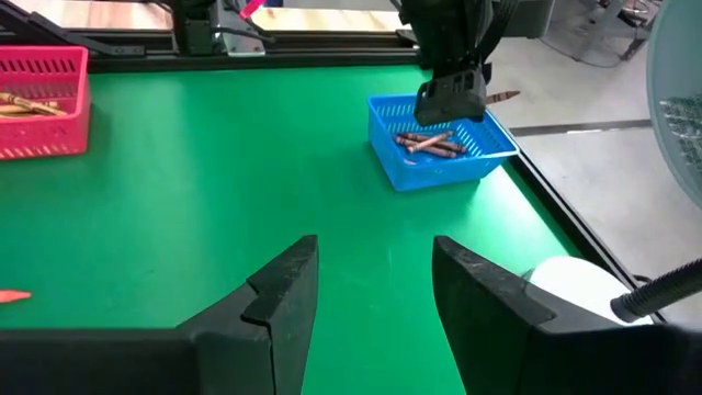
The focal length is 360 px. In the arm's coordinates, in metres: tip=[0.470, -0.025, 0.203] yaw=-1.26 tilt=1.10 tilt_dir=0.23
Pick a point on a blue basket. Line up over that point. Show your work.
Blue basket: at (418, 170)
Spot straight below the gripper: below the picture
Offset right in the picture: about 0.084 m
Offset up in the picture: about 0.205 m
Picture right, in the arm's axes = (cos(yaw), sin(yaw)) = (cos(-1.26), sin(-1.26)) = (0.306, -0.952)
Picture up, in the arm's axes = (-sin(yaw), cos(yaw)) = (0.952, 0.306)
Move = offset right * picture right + offset up * picture up = 0.084 * (0.306, -0.952) + 0.205 * (0.952, 0.306) = (0.221, -0.017) m
Goal = tip + move = (0.470, -0.025) + (0.221, -0.017) = (0.691, -0.042) m
Length of the move = sqrt(0.221^2 + (-0.017)^2) = 0.222 m
Lined up before moving (within 0.02 m)? 0.222 >= 0.02, so no
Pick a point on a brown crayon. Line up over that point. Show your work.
Brown crayon: at (450, 146)
Spot straight below the gripper: below the picture
Offset right in the picture: about 0.148 m
Offset up in the picture: about 0.293 m
Picture right, in the arm's axes = (cos(yaw), sin(yaw)) = (cos(-1.26), sin(-1.26)) = (0.306, -0.952)
Picture up, in the arm's axes = (-sin(yaw), cos(yaw)) = (0.952, 0.306)
Move = offset right * picture right + offset up * picture up = 0.148 * (0.306, -0.952) + 0.293 * (0.952, 0.306) = (0.324, -0.051) m
Goal = tip + move = (0.470, -0.025) + (0.324, -0.051) = (0.794, -0.076) m
Length of the move = sqrt(0.324^2 + (-0.051)^2) = 0.328 m
Lined up before moving (within 0.02 m)? 0.328 >= 0.02, so no
